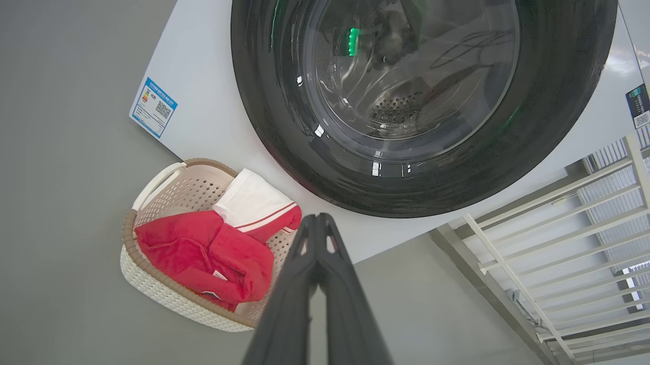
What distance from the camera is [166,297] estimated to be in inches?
12.67

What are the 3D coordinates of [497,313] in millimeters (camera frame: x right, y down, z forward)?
(1038, 816, 1449)

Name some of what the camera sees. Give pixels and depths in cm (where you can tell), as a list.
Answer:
- clothes [202, 248]: 40.7 cm
- door [558, 101]: 29.5 cm
- white slatted rack [584, 213]
- basket [173, 299]: 32.1 cm

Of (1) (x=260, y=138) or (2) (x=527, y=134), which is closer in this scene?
(2) (x=527, y=134)

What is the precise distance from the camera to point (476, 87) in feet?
1.109

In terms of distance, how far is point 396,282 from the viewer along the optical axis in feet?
2.916

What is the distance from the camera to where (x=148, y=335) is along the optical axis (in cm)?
34.9

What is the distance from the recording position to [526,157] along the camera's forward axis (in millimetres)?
336

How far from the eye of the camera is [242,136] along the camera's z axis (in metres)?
0.453

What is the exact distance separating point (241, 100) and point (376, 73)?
21.1 centimetres

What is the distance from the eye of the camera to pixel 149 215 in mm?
383

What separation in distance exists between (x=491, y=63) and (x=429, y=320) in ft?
3.045

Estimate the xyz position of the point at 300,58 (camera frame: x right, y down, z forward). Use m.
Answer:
(-0.036, -0.177, 0.367)

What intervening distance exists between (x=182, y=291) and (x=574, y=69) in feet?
1.763

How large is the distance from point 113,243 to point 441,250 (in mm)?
1443

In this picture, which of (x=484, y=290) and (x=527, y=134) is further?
(x=484, y=290)

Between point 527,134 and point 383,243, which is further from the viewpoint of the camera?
point 383,243

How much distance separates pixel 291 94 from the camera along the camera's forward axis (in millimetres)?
373
